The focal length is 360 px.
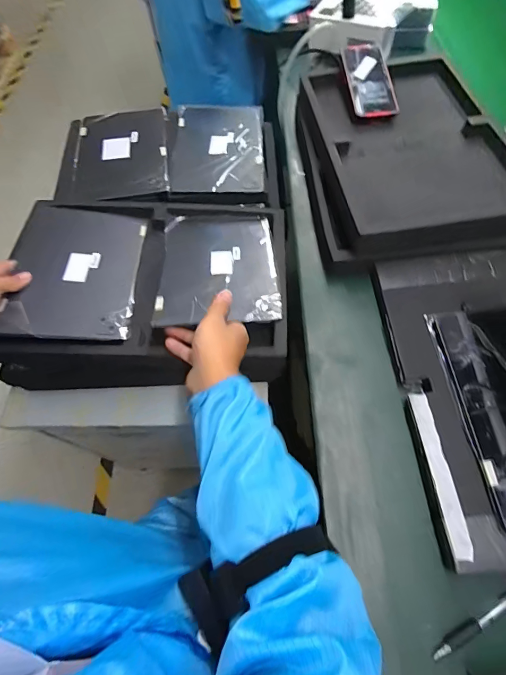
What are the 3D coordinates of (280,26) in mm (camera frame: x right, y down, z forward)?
(65, -721, 805)

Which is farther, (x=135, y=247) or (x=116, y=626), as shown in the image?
(x=135, y=247)

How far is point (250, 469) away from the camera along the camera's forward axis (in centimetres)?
31.7

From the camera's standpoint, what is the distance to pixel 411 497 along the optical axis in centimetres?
40.2

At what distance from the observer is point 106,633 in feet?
0.791

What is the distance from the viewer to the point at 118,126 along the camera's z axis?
70.2cm

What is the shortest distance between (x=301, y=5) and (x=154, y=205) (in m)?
0.662

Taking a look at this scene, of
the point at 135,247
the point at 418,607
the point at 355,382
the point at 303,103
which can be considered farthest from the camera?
the point at 303,103

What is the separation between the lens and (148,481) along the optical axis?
1.077 m

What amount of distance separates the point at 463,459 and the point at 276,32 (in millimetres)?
966

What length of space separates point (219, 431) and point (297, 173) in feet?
1.706

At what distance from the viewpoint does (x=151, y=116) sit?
71.0 cm

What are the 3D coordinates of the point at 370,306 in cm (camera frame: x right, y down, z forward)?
(17.2, -4.7, 50.9)

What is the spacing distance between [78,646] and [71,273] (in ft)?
1.456

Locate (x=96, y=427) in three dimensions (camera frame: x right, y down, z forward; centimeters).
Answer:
(-25.3, 14.4, 59.7)

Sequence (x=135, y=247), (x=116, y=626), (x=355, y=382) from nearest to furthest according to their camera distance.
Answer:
(x=116, y=626), (x=355, y=382), (x=135, y=247)

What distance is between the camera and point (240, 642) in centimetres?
25.1

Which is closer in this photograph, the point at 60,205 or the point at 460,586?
the point at 460,586

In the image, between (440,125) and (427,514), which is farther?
(440,125)

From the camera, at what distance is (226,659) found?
0.249m

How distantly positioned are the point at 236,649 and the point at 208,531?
0.081 m

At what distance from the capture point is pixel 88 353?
0.490 metres

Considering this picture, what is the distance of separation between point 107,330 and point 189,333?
0.373 ft
